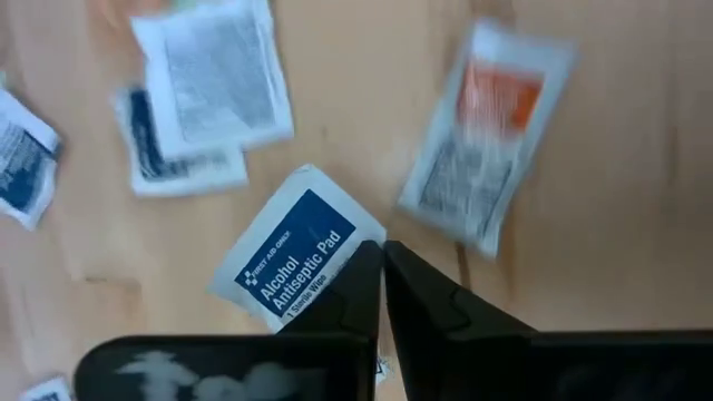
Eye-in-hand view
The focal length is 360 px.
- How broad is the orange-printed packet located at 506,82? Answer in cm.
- 3.1 centimeters
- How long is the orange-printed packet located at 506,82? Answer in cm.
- 6.1 centimeters
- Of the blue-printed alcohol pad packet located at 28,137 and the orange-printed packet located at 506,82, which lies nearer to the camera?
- the orange-printed packet
